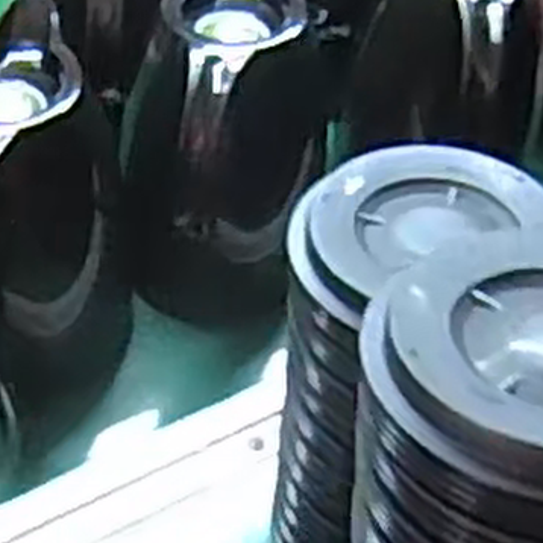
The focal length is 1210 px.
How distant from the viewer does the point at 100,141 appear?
646mm

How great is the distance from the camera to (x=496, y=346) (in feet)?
1.311

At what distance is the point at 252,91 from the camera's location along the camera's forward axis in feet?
2.046

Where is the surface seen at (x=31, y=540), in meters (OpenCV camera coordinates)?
(-0.129, 0.144, 0.660)

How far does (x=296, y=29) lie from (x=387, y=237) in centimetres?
16.1

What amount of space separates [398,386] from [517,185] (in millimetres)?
187

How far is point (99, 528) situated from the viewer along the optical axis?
666 millimetres

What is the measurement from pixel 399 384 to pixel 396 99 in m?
0.403

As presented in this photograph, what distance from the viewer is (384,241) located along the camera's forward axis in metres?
0.529

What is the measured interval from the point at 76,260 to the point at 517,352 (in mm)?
329

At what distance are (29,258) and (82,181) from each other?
0.051 metres

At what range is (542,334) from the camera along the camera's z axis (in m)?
0.404

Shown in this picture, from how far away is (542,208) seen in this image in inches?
21.21

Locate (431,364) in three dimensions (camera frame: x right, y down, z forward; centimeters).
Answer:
(4.9, 2.8, 38.3)

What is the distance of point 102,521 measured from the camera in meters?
0.670

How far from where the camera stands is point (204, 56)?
24.56 inches

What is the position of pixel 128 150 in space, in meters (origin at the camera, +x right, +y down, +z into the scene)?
(-0.084, -0.070, 0.702)
